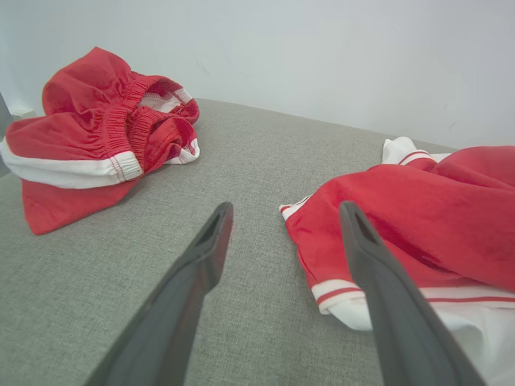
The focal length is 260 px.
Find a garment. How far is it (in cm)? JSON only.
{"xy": [113, 131], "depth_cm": 21.7}
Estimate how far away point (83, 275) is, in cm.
17.6
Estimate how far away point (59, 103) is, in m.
0.20
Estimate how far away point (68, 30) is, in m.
0.59
